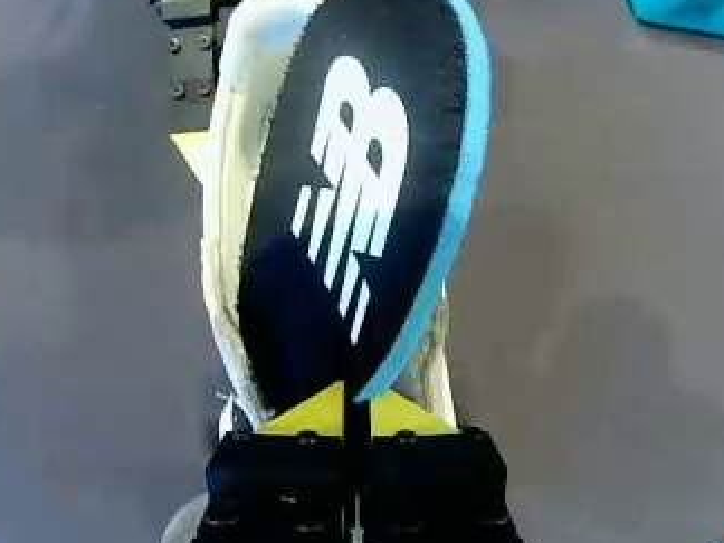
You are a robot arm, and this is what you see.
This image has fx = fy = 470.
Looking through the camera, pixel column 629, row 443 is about 0.24 meters away.
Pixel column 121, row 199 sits 0.23 meters from the camera.
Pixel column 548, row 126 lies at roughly 0.25 meters from the camera.
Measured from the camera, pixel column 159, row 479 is 0.22 meters away.
